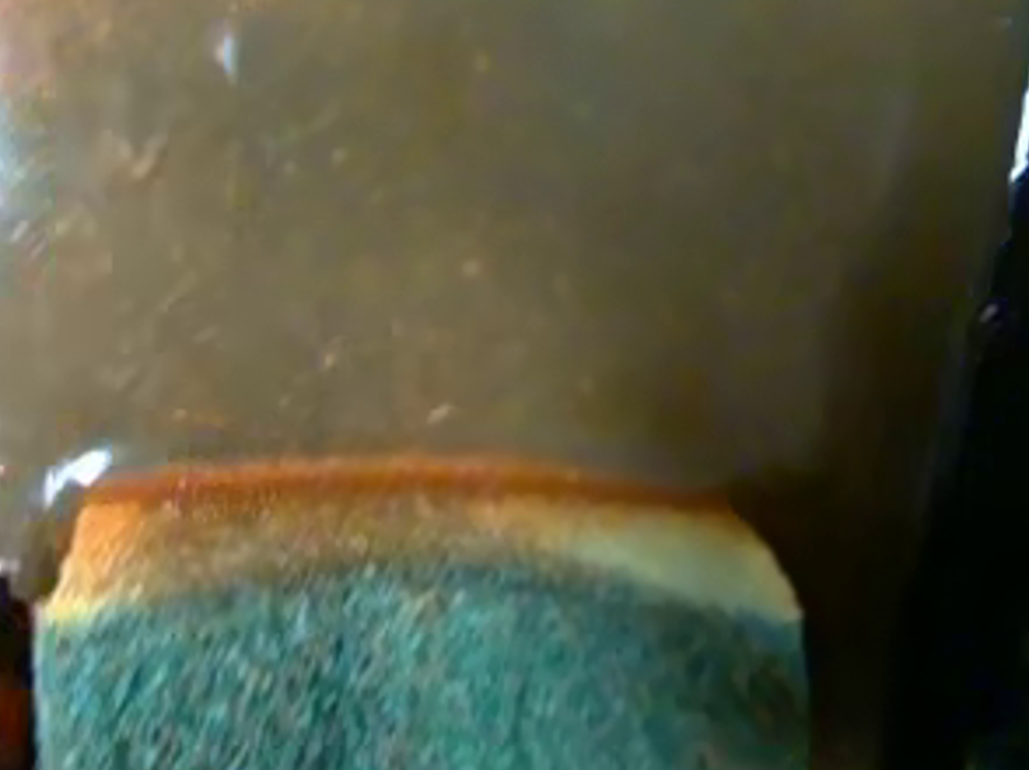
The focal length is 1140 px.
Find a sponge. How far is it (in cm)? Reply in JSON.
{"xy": [418, 698], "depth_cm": 8.9}
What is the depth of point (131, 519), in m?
0.09
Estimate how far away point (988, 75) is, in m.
0.11
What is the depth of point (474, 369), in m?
0.10
